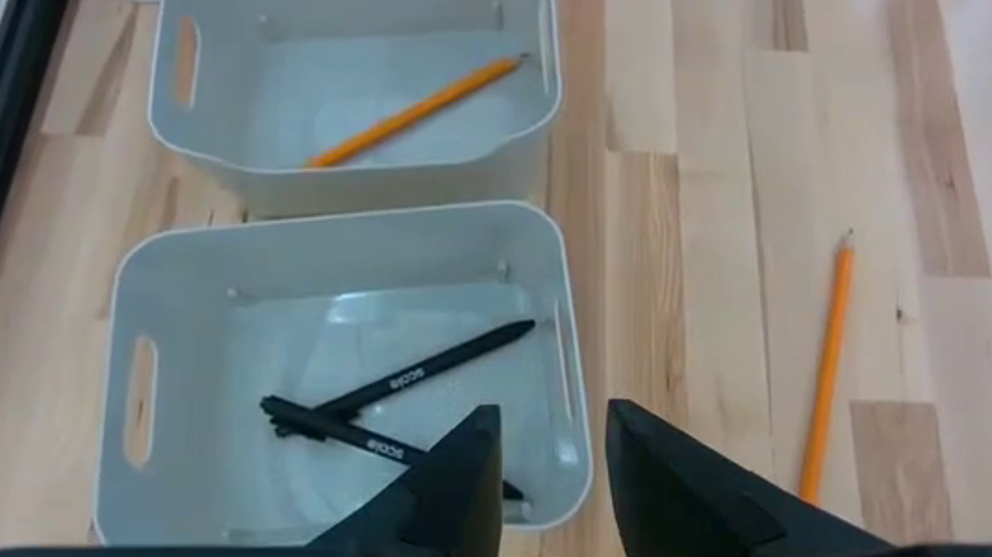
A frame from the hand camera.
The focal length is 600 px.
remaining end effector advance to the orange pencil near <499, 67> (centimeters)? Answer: 30.9 centimeters.
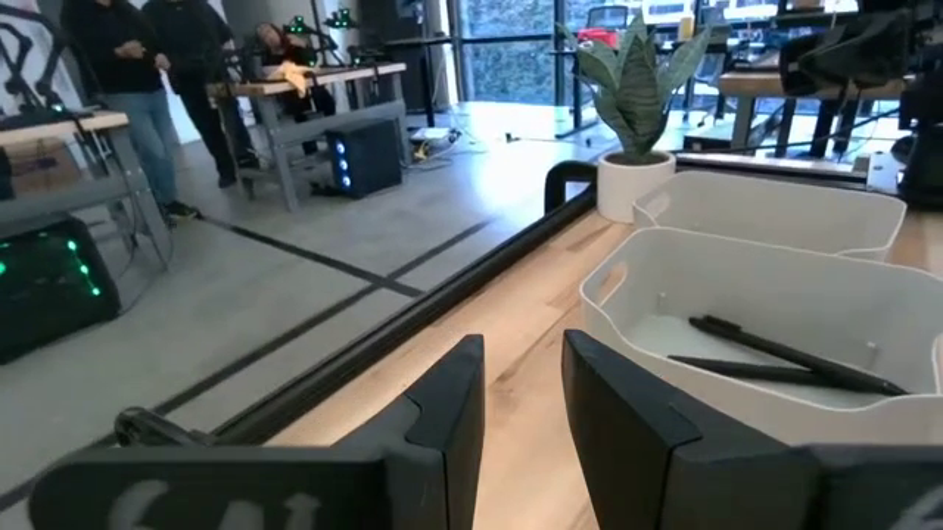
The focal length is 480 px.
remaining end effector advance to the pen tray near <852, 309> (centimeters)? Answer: 20.3 centimeters.
